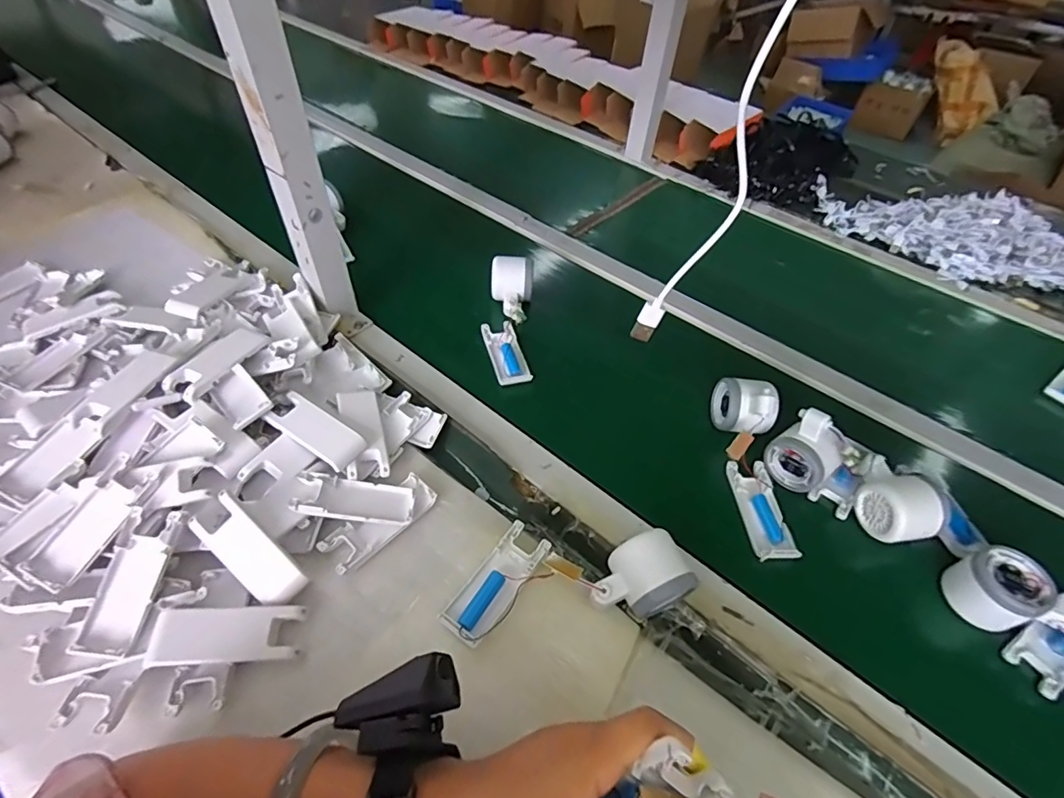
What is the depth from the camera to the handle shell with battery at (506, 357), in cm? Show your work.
Opposite edges: (504, 320), (526, 383)
Physical size parallel to the image plane ≈ 8.2 cm
Size in pixels = √((526 − 504)² + (383 − 320)²) = 67 px
Focal length ≈ 510 px
Depth = focal length × physical size ÷ size in pixels = 510 × 8.2 ÷ 67 = 62.4 cm
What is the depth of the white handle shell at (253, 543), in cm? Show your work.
Opposite edges: (203, 505), (292, 599)
Physical size parallel to the image plane ≈ 10.5 cm
Size in pixels = √((292 − 203)² + (599 − 505)²) = 129 px
Depth = focal length × physical size ÷ size in pixels = 510 × 10.5 ÷ 129 = 41.5 cm
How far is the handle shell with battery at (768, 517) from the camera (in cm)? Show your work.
Opposite edges: (735, 461), (777, 560)
Physical size parallel to the image plane ≈ 10.7 cm
Size in pixels = √((777 − 735)² + (560 − 461)²) = 108 px
Depth = focal length × physical size ÷ size in pixels = 510 × 10.7 ÷ 108 = 50.5 cm
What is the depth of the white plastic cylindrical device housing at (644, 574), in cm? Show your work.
Opposite edges: (594, 602), (675, 543)
Physical size parallel to the image plane ≈ 8.3 cm
Size in pixels = √((675 − 594)² + (602 − 543)²) = 100 px
Depth = focal length × physical size ÷ size in pixels = 510 × 8.3 ÷ 100 = 42.3 cm
